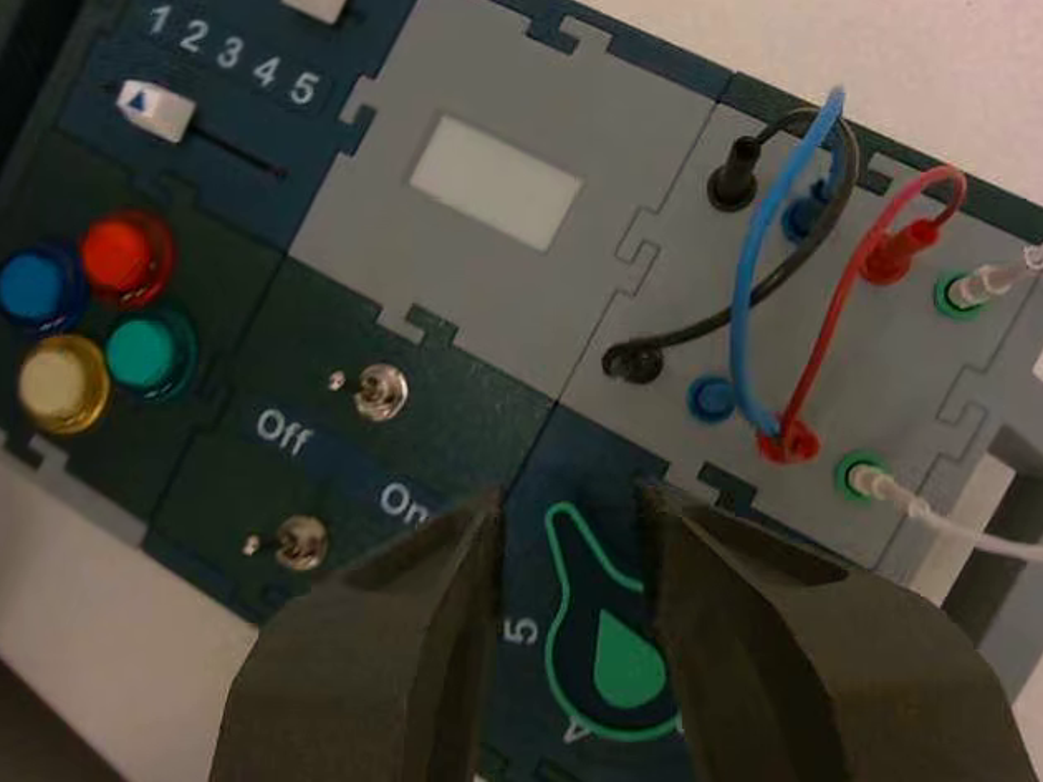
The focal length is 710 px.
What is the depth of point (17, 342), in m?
0.239
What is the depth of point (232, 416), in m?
0.225
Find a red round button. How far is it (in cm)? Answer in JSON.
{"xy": [129, 247], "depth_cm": 22.4}
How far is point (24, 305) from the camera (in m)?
0.230
